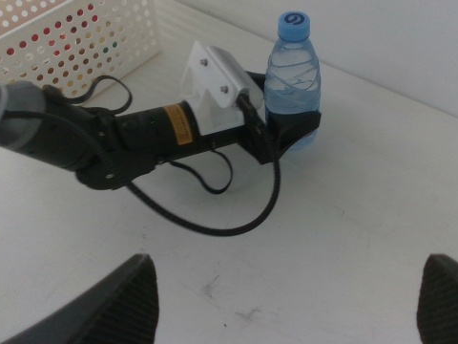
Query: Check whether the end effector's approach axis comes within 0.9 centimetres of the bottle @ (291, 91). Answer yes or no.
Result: no
